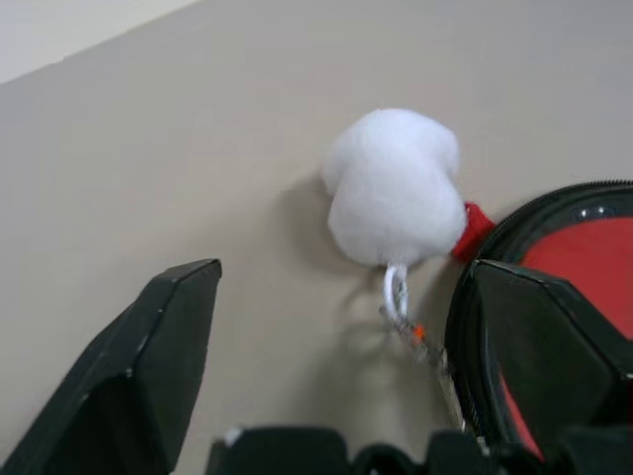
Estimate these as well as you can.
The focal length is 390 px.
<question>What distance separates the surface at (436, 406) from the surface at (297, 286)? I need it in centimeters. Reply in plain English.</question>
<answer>Approximately 6.4 centimetres.</answer>
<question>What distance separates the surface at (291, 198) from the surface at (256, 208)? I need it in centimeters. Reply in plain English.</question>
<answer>Approximately 1.6 centimetres.</answer>
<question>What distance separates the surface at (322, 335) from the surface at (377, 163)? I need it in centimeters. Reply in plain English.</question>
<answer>Approximately 6.3 centimetres.</answer>
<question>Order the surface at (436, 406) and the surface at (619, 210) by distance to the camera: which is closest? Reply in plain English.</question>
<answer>I'd say the surface at (436, 406).</answer>
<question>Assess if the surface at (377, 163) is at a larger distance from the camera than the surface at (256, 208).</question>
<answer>No.</answer>
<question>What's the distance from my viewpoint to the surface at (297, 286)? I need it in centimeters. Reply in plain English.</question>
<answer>Looks like 15.0 centimetres.</answer>
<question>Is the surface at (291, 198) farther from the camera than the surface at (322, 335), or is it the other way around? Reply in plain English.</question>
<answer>That's the surface at (291, 198).</answer>
